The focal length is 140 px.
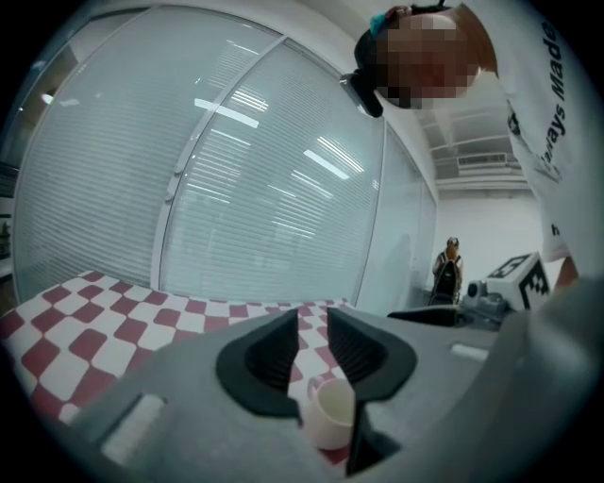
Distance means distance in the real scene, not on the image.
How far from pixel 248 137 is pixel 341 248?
707 millimetres

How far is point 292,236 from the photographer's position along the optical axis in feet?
2.061

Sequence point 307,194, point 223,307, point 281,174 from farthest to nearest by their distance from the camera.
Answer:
point 307,194, point 281,174, point 223,307

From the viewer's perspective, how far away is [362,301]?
947 millimetres

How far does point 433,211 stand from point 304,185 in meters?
2.546

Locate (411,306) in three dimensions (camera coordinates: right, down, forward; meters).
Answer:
(1.510, 0.962, 1.675)

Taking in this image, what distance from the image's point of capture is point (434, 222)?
200.9 cm

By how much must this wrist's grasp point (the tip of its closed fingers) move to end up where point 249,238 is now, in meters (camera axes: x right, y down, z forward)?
(-0.234, -0.060, 0.421)

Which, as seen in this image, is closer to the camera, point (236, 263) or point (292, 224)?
point (236, 263)

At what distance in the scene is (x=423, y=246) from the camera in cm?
166.7

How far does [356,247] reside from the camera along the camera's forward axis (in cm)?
86.1

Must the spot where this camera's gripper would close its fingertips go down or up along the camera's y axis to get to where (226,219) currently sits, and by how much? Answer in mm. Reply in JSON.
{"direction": "up", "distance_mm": 129}

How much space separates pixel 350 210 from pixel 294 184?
374mm

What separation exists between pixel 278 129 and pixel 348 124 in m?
0.530

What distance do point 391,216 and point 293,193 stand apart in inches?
34.61

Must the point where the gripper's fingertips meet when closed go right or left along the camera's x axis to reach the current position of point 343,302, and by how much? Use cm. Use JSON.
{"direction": "right", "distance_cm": 19.9}

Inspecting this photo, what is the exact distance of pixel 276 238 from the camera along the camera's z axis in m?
0.590

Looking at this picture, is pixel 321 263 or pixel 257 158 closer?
pixel 257 158

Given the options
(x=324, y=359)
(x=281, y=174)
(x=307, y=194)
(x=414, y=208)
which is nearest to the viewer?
(x=324, y=359)

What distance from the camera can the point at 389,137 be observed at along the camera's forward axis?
3.408 ft

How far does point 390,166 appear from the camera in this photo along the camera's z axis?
1.037 metres

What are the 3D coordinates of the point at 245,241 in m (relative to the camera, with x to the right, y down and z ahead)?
(-0.238, 0.005, 0.524)

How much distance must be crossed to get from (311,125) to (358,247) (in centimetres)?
75.3

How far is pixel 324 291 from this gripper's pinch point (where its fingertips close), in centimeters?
68.1

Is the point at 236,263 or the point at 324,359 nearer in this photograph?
the point at 324,359

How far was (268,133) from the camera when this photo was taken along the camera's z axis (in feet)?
1.709

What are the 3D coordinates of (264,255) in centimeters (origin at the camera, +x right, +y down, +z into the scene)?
(-17.5, 6.3, 56.8)
